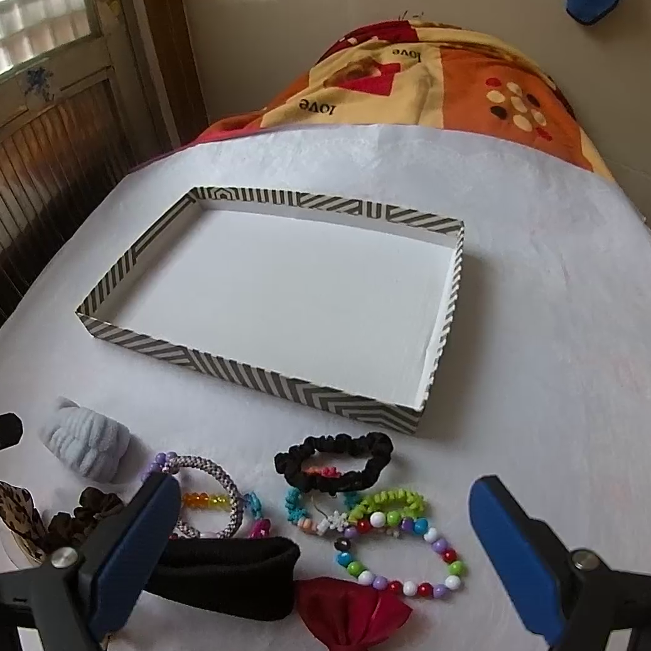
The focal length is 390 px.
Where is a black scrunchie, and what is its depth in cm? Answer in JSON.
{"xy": [375, 445], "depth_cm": 23.5}
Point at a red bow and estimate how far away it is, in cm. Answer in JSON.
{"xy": [351, 618], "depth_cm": 18.5}
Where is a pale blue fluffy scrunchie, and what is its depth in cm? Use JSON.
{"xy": [86, 439], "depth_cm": 23.4}
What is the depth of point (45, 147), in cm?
43.4
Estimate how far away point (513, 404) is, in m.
0.27
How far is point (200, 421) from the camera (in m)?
0.28
